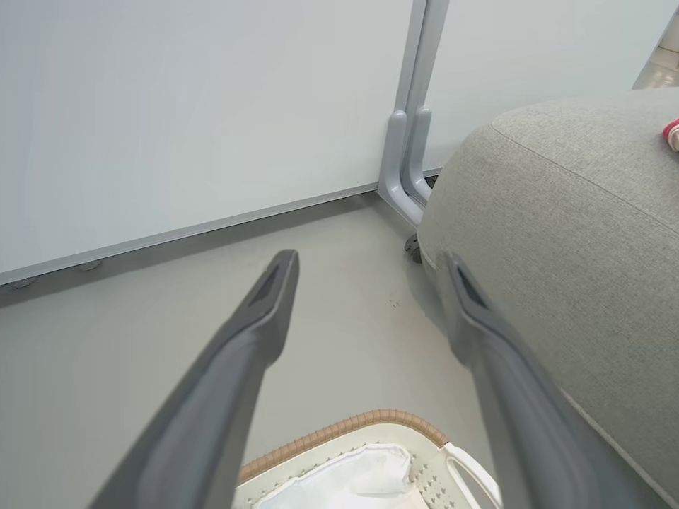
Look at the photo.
Point to the seat, then give the depth in metres. (Use "N/A" if it's out of view.)
[612, 247], 0.306 m
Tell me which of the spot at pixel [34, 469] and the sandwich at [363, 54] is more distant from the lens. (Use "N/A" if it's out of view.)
N/A
Tell me how far into the scene the spot at pixel [416, 372] sits, measured from the camera. [metres] Number only.
0.515
Point to a grey post, then give the depth in metres. (Use "N/A" if it's out of view.)
[409, 141], 0.707 m
